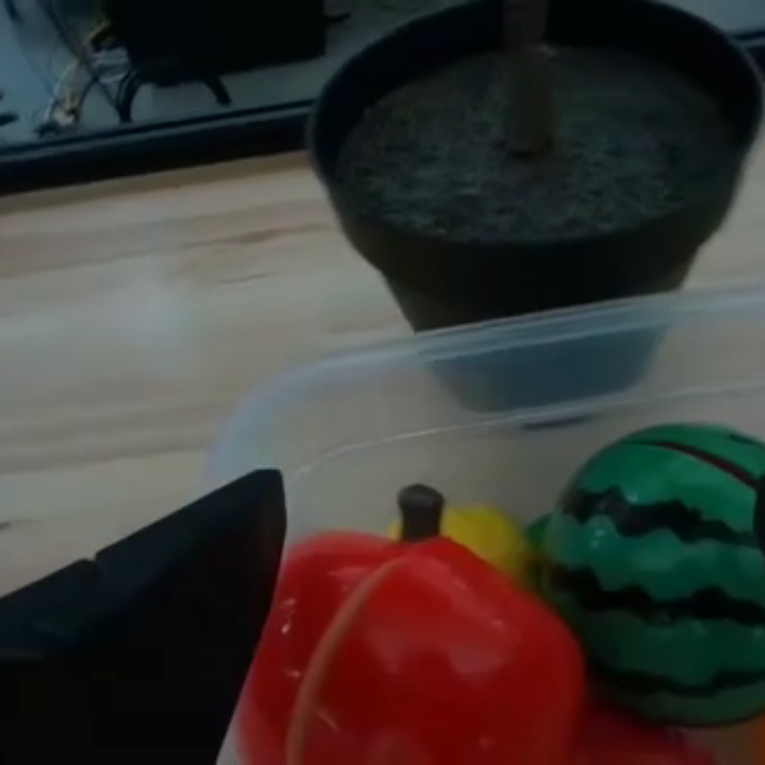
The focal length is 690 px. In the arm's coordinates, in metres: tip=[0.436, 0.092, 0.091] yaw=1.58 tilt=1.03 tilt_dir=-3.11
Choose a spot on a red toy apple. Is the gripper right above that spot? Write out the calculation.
Red toy apple: at (417, 670)
Where the gripper would land: (518, 687)
Error right in the image ≈ -0.017 m
Error up in the image ≈ -0.024 m (measured parallel to the ground, though from here the point appears above the landing spot)
Image right, in the arm's axes = (cos(yaw), sin(yaw)) = (cos(1.58), sin(1.58)) = (-0.009, 1.000)
Image up, in the arm's axes = (-sin(yaw), cos(yaw)) = (-1.000, -0.009)
Move = error right × image right + error up × image up = -0.017 × (-0.009, 1.000) + (-0.024) × (-1.000, -0.009) = (0.024, -0.017) m
New position = tip + move = (0.436, 0.092) + (0.024, -0.017) = (0.460, 0.075) m
Length of the move = √(0.024² + (-0.017)²) = 0.029 m
Lined up (within 0.02 m)? 0.029 ≥ 0.02, so no
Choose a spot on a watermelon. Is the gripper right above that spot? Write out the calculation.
Watermelon: at (657, 585)
Where the gripper would land: (518, 687)
Error right in the image ≈ 0.023 m
Error up in the image ≈ -0.005 m (measured parallel to the ground, though from here the point appears above the landing spot)
Image right, in the arm's axes = (cos(yaw), sin(yaw)) = (cos(1.58), sin(1.58)) = (-0.009, 1.000)
Image up, in the arm's axes = (-sin(yaw), cos(yaw)) = (-1.000, -0.009)
Move = error right × image right + error up × image up = 0.023 × (-0.009, 1.000) + (-0.005) × (-1.000, -0.009) = (0.005, 0.023) m
New position = tip + move = (0.436, 0.092) + (0.005, 0.023) = (0.441, 0.115) m
Length of the move = √(0.005² + 0.023²) = 0.024 m
Lined up (within 0.02 m)? 0.024 ≥ 0.02, so no
